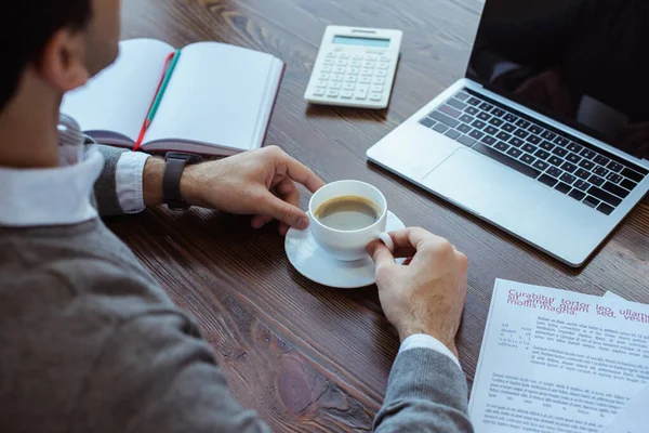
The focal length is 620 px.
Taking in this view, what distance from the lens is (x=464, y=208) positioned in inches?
37.6

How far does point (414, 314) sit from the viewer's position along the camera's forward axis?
778 mm

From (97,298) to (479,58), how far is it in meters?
0.80

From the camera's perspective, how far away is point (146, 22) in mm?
1389

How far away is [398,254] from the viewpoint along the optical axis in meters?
0.88

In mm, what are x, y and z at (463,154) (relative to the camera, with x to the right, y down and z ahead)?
(231, -104, 1029)

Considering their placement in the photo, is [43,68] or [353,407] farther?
[353,407]

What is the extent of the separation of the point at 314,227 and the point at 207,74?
0.48 meters

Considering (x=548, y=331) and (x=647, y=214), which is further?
(x=647, y=214)

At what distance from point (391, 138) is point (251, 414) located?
588 mm

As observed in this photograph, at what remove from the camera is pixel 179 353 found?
0.59m

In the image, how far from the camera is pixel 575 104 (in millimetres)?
1016

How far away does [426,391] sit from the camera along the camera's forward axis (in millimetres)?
700

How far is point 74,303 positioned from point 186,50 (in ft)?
2.60

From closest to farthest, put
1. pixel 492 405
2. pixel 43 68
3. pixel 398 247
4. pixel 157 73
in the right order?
pixel 43 68, pixel 492 405, pixel 398 247, pixel 157 73

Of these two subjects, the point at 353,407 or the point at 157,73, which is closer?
the point at 353,407

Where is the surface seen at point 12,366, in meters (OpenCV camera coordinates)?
(-0.27, 0.13, 0.53)

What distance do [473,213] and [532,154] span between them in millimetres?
161

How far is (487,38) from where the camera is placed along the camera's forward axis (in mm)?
1086

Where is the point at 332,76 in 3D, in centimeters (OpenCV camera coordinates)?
(2, -27, 119)

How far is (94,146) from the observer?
2.96 feet

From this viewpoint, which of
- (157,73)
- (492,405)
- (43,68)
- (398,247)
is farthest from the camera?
(157,73)

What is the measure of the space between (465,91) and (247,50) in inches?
17.2
